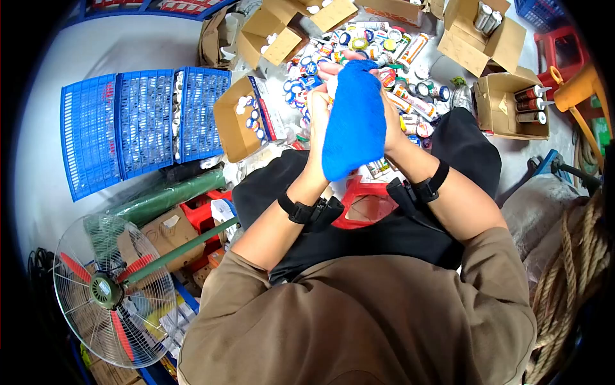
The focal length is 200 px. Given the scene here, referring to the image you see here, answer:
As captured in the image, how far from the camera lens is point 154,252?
69.3cm

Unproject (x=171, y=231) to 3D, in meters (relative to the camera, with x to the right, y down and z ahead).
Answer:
(-0.938, 0.265, 0.991)

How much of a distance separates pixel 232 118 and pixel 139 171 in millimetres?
753

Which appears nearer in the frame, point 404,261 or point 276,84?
point 404,261

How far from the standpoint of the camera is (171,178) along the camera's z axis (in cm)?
113.9

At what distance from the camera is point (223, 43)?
1.063 meters

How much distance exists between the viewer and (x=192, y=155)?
3.884 feet

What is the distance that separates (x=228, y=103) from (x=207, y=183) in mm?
639

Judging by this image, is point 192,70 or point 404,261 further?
point 192,70

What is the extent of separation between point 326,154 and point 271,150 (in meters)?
1.055

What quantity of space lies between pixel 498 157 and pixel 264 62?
4.415ft

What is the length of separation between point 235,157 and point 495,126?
4.922 feet

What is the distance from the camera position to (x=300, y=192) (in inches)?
11.74

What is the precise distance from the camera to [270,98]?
107.7cm

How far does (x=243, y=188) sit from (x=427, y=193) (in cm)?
56.1

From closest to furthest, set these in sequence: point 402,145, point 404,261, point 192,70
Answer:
point 402,145 → point 404,261 → point 192,70

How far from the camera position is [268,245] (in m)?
0.317

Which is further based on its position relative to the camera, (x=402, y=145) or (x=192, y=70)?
(x=192, y=70)

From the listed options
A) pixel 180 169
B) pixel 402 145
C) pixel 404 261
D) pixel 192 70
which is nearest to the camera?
pixel 402 145

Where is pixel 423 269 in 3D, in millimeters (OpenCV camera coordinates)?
(150, 114, 236)

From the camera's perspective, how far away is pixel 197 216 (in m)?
1.249

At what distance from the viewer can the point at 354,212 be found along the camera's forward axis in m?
1.069

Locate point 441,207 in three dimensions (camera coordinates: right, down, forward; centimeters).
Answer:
(19.7, 2.9, 27.0)
